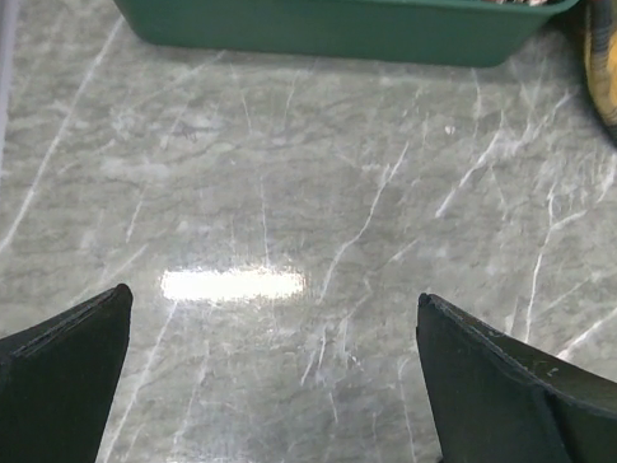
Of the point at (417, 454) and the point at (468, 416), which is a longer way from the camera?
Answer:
the point at (417, 454)
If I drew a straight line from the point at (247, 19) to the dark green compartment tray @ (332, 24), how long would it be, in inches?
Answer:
2.2 in
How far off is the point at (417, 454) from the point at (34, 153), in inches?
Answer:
13.3 in
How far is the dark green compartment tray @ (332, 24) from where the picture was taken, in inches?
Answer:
12.9 in
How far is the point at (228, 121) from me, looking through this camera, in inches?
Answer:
14.3 in
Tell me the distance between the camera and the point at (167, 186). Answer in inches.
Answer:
13.8 in
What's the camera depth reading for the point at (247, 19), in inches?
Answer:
12.8 in
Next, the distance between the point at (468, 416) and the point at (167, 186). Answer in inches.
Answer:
11.3 in
